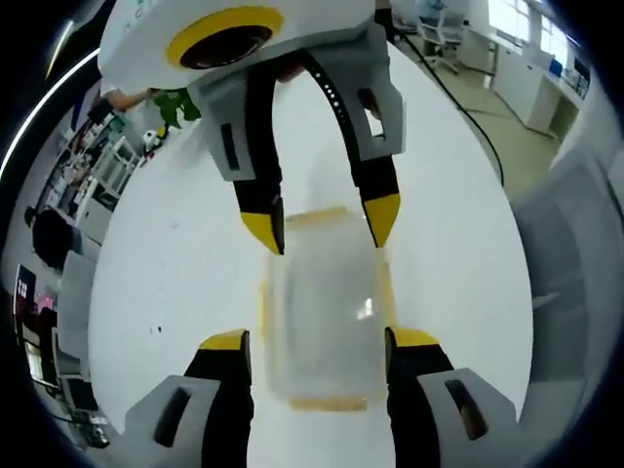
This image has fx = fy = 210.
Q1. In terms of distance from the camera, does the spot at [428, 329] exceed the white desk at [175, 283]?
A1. No.

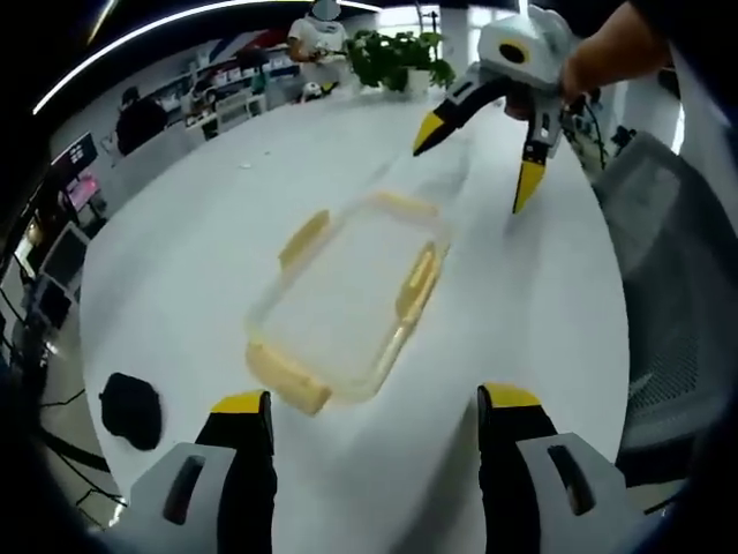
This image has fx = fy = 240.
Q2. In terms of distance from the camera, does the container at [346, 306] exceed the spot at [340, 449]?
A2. Yes.

